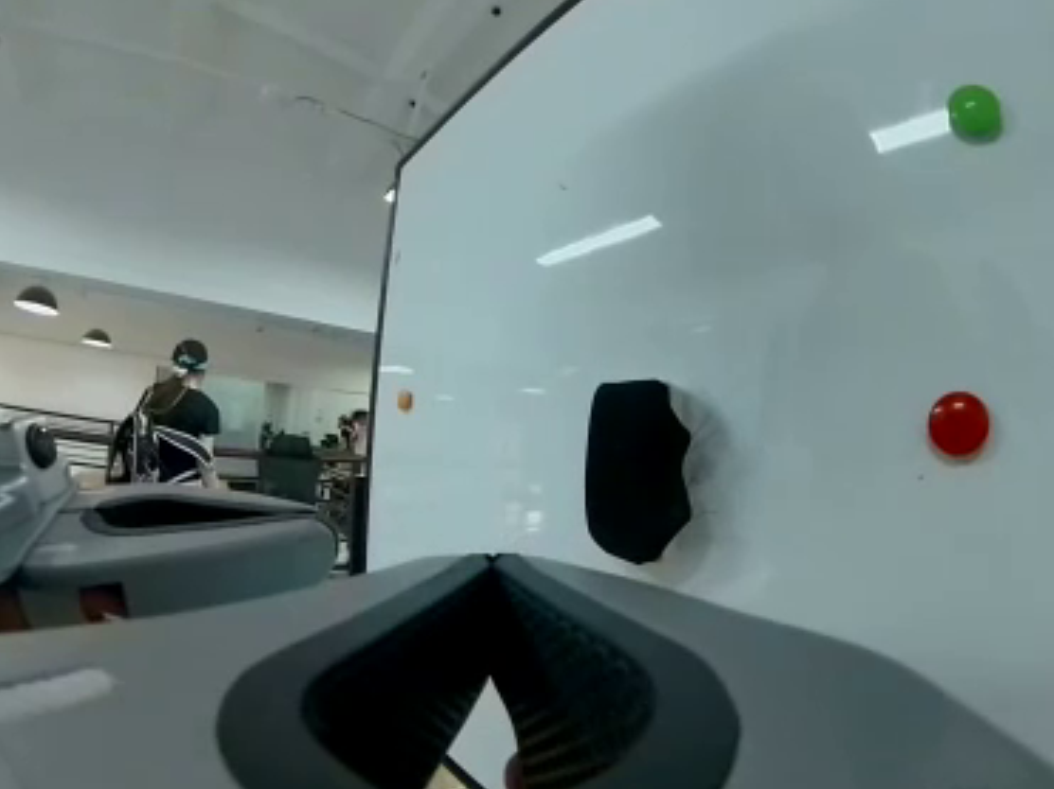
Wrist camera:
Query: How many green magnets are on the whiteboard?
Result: One
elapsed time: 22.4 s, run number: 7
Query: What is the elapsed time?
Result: 22.4 s
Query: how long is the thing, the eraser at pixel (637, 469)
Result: Approx. 114 mm.
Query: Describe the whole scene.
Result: A gripper with grey fingers and dark inner pads is in front of a large, shiny whiteboard that has a black object and coloured magnets on it. To the left is an indoor room with a pale ceiling, hanging lamps and a person in a dark top and cap facing away. Another grey device sits at the left edge.
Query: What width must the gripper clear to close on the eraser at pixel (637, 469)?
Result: Approx. 60 mm.
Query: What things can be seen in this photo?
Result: A whiteboard with round magnets and a black object on it, grey gripper jaws, a person with their back turned, and hanging lamps.
